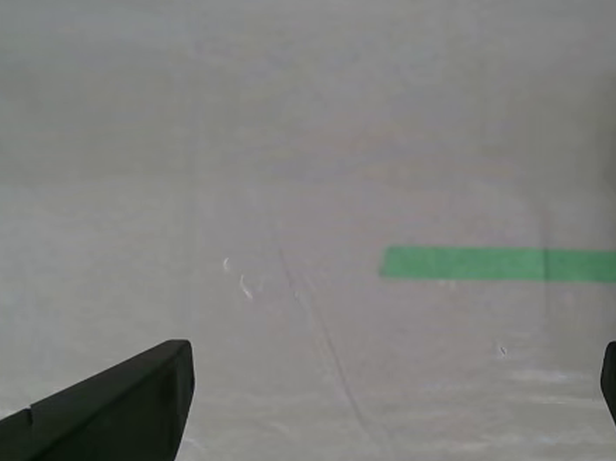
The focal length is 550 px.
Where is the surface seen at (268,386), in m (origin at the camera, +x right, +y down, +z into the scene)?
(-0.021, 0.085, 0.298)

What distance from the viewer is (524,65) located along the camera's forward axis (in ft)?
1.097

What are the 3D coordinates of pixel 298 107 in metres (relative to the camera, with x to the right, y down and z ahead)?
(-0.005, -0.073, 0.334)

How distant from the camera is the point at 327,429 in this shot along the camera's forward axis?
291 millimetres

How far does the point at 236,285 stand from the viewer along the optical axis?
12.25 inches

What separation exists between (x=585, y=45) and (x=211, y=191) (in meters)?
0.245

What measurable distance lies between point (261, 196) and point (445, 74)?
133 millimetres

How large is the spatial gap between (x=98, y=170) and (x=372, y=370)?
0.195 metres

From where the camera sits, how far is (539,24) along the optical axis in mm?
340

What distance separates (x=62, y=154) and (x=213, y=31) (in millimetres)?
116

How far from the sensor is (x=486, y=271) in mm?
307

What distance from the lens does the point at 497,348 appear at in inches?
11.72

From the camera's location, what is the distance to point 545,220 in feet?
1.026

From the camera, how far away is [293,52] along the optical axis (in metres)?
0.342

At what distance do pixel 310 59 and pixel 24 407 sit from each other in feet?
0.839

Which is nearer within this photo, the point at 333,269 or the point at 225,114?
the point at 333,269

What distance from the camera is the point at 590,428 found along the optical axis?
286 millimetres

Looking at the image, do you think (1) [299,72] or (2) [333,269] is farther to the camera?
(1) [299,72]

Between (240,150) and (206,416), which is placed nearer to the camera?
(206,416)

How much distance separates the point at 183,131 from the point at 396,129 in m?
0.125

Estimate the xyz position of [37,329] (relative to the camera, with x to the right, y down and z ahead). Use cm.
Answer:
(-15.0, 5.6, 31.0)
